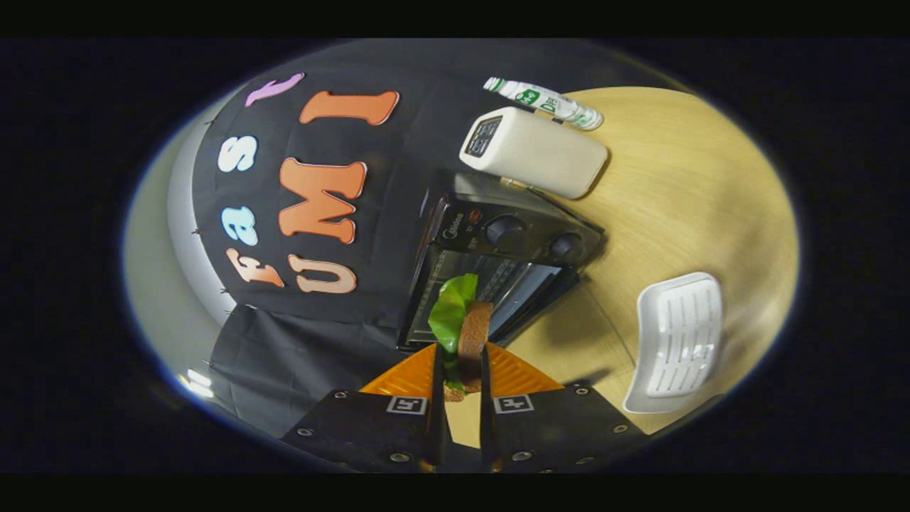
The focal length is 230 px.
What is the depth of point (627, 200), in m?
0.20
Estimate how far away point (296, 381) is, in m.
0.71
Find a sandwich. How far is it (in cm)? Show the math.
Location: (466, 342)
Edge pixels: (434, 333), (486, 341)
Span in pixels = sqrt((486 - 434)**2 + (341 - 333)**2) = 53 px
True span ~ 3.2 cm
Depth = focal length * true span / span in pixels = 230 * 3.2 / 53 = 13.9 cm
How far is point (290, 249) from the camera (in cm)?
65.6
